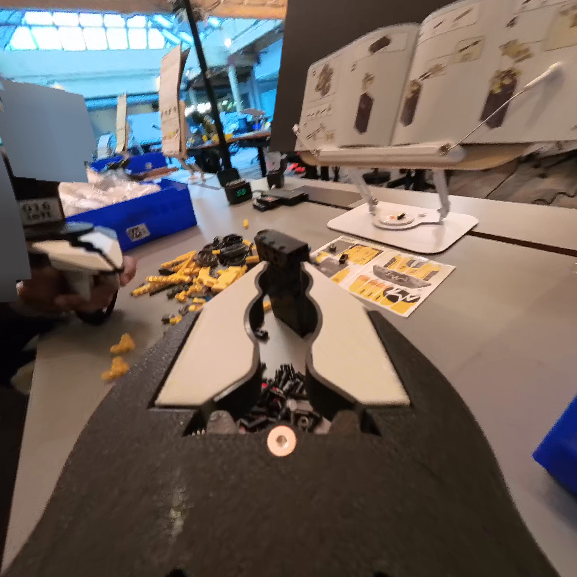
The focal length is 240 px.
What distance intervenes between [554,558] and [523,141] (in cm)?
31.3

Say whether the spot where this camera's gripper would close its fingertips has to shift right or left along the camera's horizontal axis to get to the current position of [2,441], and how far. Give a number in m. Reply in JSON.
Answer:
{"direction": "left", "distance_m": 0.256}

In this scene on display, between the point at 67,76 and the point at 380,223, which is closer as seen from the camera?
the point at 380,223

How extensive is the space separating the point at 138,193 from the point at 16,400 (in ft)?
1.644

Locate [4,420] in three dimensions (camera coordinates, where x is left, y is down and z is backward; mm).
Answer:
(275, 127, -234)

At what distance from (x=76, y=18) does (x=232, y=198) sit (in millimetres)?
7171

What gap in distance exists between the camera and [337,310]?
0.096 m

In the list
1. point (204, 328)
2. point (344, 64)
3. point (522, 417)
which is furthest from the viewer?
point (344, 64)

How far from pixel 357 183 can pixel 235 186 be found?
394 millimetres

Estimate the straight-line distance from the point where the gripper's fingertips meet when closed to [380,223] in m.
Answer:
0.361

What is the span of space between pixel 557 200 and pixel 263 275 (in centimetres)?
297.7

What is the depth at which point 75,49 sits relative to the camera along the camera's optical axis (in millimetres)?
4676

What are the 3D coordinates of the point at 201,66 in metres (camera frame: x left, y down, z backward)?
(0.502, -1.285, -1.401)

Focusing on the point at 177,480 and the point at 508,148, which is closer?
the point at 177,480

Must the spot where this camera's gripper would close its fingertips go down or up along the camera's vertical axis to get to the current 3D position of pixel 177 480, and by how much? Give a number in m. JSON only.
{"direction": "down", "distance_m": 0.051}

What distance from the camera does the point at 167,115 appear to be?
1.251m

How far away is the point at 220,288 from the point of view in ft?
1.112

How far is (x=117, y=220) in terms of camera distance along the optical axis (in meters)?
0.509

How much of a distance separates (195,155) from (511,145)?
5.243m

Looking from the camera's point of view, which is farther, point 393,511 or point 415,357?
point 415,357

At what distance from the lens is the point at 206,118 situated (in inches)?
191.40

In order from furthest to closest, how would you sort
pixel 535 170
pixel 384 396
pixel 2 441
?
pixel 535 170
pixel 2 441
pixel 384 396

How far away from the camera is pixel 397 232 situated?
42.2 cm

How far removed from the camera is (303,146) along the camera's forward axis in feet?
1.410

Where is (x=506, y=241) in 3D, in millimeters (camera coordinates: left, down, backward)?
(-320, -69, -355)

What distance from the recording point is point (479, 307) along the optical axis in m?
0.260

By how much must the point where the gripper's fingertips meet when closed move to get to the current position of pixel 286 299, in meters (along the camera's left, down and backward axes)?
(0.002, 0.025, -0.091)
